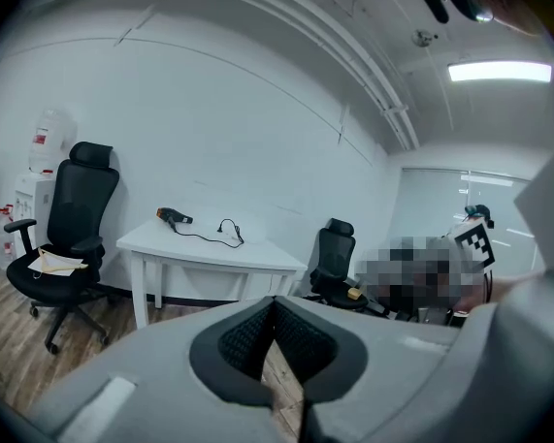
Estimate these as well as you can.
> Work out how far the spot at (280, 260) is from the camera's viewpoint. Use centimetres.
About 82.0 centimetres from the camera.
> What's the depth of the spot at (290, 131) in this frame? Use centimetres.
Depth: 129.7 centimetres.
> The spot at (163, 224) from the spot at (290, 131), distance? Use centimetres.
About 132.5 centimetres, straight-line.
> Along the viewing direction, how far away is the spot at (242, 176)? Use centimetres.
Its depth is about 115.8 centimetres.
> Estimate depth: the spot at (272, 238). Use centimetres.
Close to 137.4 centimetres.
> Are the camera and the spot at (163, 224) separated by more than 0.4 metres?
yes
